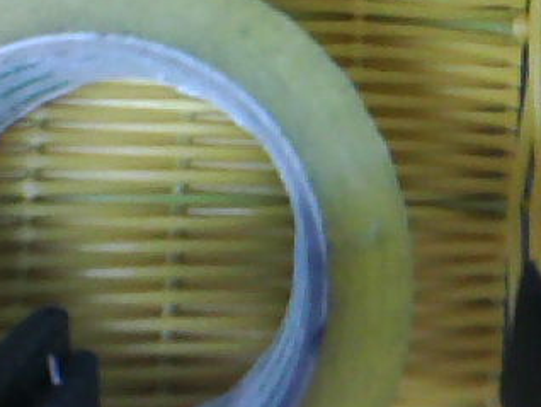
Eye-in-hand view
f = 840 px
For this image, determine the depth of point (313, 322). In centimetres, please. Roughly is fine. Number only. 14
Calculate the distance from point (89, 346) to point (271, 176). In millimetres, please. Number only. 56
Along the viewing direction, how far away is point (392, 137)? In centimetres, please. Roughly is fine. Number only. 19
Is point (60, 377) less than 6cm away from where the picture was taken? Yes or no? No.
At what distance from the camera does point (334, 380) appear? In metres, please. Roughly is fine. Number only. 0.14
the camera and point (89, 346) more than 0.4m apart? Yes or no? No.
